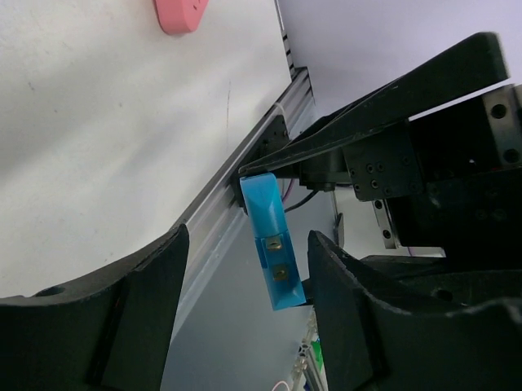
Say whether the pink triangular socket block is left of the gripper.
Yep
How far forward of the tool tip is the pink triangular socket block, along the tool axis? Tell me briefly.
0.251 metres forward.
